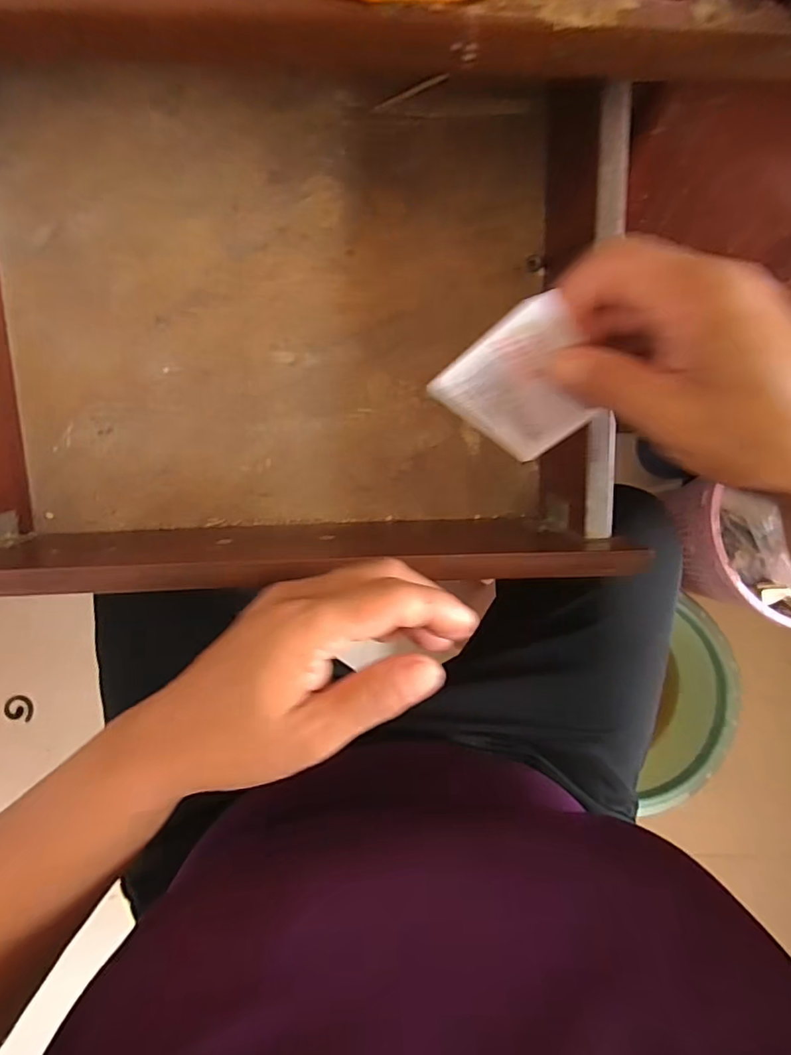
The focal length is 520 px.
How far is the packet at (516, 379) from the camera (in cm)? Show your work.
Endpoints: (435, 400), (559, 292)
Real span ≈ 7.3 cm
Apparent span = √((559 − 435)² + (400 − 292)²) = 164 px
Depth = focal length × real span ÷ apparent span = 520 × 7.3 ÷ 164 = 23.1 cm
